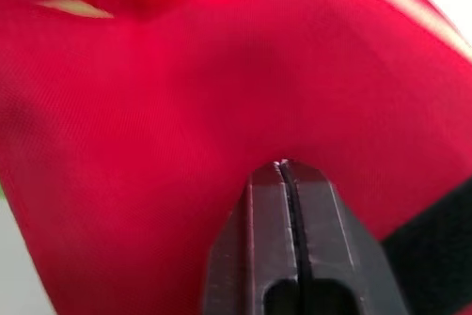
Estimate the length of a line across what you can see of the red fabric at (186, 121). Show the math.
Physical span ~ 13.6 cm
Endpoints: (8, 200), (413, 22)
Span in the image = sqrt((413 - 8)**2 + (200 - 22)**2) = 442 px
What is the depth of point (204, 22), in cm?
12.7
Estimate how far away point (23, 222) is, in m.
0.089
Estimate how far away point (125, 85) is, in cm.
11.1
